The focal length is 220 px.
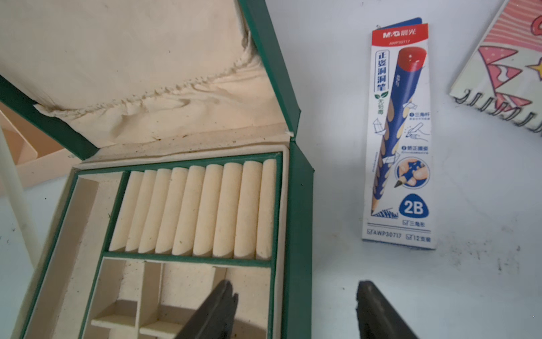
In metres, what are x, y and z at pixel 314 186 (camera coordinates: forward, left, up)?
(0.200, -0.040, -0.014)

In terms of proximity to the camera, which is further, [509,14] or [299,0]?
[299,0]

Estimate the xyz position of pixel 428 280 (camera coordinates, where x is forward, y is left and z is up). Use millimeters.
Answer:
(149, -110, -72)

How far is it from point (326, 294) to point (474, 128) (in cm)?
16.7

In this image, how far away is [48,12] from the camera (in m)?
0.151

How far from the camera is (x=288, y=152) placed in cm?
15.1

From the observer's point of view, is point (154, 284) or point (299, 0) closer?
point (154, 284)

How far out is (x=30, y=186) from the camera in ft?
1.201

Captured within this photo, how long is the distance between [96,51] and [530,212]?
311 mm

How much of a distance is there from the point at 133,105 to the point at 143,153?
1.69 inches

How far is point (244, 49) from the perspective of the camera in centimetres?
13.7

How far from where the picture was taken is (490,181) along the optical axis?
0.489 feet

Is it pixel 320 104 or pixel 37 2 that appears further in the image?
pixel 320 104

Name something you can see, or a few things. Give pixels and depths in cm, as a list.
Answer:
- pencil pack (398, 139): 17.0 cm
- notebook (540, 69): 14.9 cm

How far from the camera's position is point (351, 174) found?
0.190m

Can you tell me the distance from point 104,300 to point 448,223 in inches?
10.22

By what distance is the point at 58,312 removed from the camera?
0.669 ft

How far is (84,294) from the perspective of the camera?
199 millimetres
